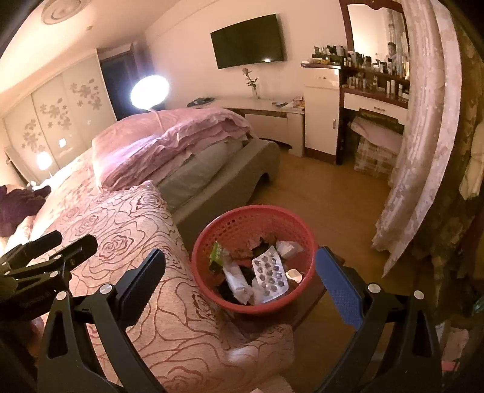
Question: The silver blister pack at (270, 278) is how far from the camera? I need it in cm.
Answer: 28.7

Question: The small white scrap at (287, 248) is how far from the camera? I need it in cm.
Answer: 31.5

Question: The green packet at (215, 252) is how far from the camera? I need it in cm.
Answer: 32.5

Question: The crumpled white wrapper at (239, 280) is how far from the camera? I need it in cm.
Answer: 27.4

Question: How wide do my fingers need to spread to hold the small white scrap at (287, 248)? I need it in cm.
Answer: 4.0

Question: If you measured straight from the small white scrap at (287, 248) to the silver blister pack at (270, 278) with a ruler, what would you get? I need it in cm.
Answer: 6.2

